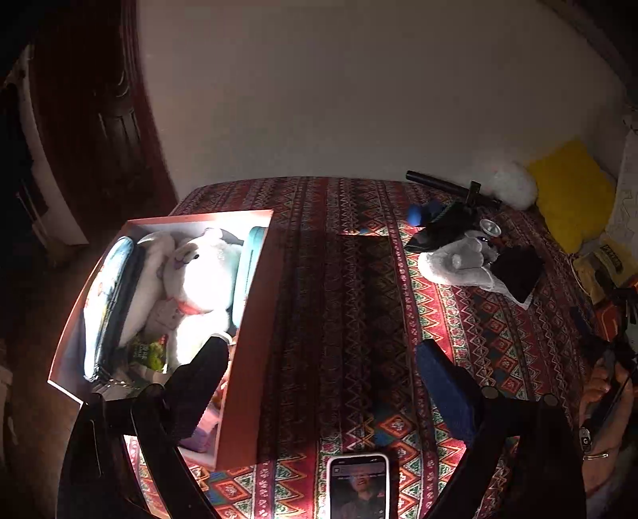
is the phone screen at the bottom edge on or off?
looks on

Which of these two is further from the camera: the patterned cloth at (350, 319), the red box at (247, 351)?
the patterned cloth

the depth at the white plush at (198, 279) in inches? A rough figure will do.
13 in

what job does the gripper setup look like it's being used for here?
packing or unpacking a box

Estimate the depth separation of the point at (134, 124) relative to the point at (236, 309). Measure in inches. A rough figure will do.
33 in

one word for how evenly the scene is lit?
uneven

